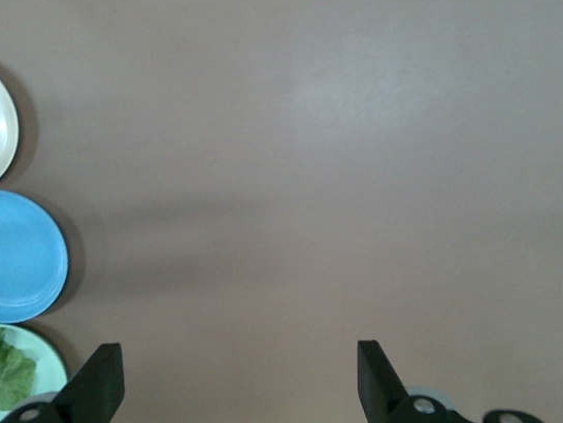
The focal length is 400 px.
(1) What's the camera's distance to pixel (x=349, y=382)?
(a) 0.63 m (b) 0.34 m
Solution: (a)
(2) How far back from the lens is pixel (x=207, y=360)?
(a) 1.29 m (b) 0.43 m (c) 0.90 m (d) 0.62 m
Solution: (d)
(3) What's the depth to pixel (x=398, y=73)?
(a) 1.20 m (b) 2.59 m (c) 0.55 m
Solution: (c)
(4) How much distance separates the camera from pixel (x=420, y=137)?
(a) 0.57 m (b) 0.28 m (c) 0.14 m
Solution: (a)
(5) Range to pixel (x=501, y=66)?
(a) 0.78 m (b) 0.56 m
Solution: (b)
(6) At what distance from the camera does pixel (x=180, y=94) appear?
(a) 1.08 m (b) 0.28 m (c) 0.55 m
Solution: (c)
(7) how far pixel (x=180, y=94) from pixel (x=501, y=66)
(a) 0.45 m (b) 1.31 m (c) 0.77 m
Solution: (a)
